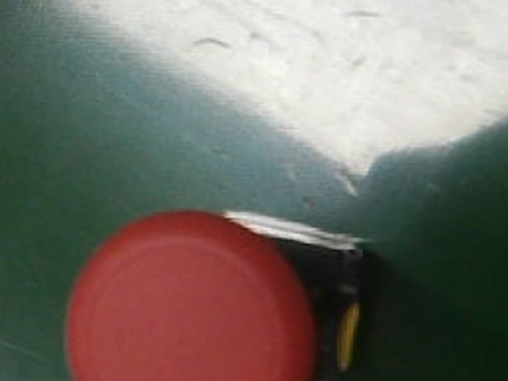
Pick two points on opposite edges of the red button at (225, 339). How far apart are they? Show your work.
True span ≈ 3.6 cm
Endpoints: (67, 339), (314, 339)
Apparent span = 314 − 67 = 247 px
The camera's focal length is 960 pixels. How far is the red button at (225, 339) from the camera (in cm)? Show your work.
Depth = focal length × true span / apparent span = 960 × 3.6 / 247 = 14.0 cm
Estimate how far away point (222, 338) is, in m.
0.133
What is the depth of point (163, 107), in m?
0.212
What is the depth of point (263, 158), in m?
0.210
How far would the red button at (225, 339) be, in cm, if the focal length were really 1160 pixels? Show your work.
Depth = focal length × true span / apparent span = 1160 × 3.6 / 247 = 16.9 cm
